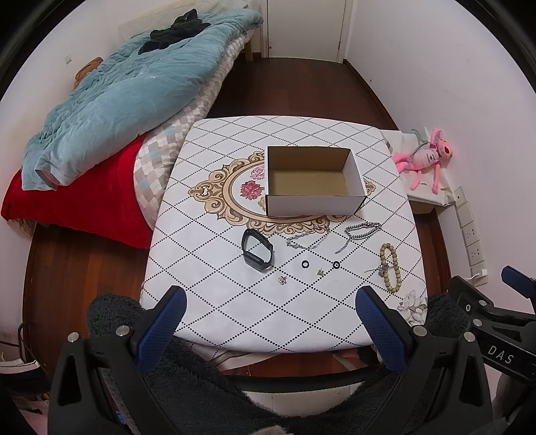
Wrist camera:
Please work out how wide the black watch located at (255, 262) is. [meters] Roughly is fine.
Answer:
around 0.05 meters
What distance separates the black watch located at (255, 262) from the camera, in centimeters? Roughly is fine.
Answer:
around 33 centimeters
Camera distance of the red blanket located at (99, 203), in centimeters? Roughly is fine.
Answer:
around 45 centimeters
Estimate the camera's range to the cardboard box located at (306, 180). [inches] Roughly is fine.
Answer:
around 16 inches
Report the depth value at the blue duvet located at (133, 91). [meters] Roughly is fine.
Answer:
around 0.37 meters
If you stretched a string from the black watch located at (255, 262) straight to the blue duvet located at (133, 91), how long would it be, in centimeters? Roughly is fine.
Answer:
around 55 centimeters
